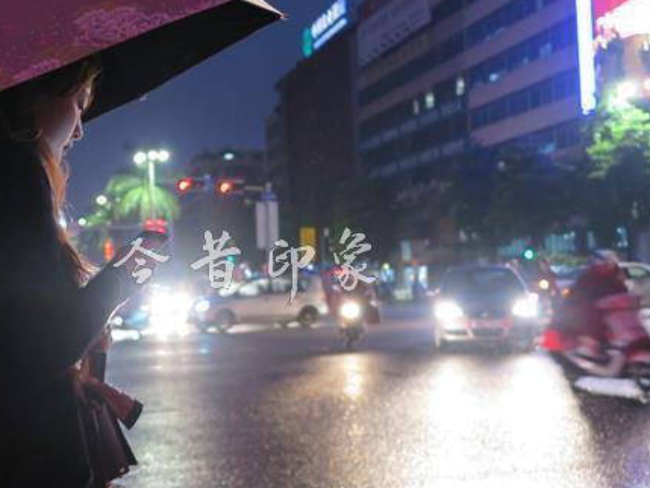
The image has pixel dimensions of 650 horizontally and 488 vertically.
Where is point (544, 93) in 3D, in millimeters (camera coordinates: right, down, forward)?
(12981, -8940, 60646)

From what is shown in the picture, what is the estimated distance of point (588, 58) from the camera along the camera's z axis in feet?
166

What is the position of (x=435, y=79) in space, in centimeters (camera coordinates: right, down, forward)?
(822, -1232, 7593)

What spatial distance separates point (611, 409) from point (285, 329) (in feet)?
61.8

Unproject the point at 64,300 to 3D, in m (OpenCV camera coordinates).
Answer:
(-0.43, 0.09, 1.61)

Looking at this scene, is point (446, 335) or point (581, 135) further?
point (581, 135)

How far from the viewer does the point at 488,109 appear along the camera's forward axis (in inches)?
2681

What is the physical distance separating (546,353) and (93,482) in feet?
54.0

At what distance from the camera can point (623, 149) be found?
1784 inches

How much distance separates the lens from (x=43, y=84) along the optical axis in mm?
1820

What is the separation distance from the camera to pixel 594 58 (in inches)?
1968

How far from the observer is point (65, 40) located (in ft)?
5.78

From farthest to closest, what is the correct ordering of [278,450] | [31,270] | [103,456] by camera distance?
[278,450] → [103,456] → [31,270]

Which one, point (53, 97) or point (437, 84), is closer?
point (53, 97)

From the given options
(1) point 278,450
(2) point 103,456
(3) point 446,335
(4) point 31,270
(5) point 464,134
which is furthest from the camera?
(5) point 464,134

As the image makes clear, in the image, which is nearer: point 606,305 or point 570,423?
point 570,423

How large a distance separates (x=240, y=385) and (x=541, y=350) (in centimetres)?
677

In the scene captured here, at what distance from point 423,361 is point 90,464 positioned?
1541 centimetres

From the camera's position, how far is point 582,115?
2199 inches

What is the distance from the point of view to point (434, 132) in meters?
76.6

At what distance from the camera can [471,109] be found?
70686mm

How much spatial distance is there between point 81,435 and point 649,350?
10436 mm

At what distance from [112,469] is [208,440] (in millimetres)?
7555
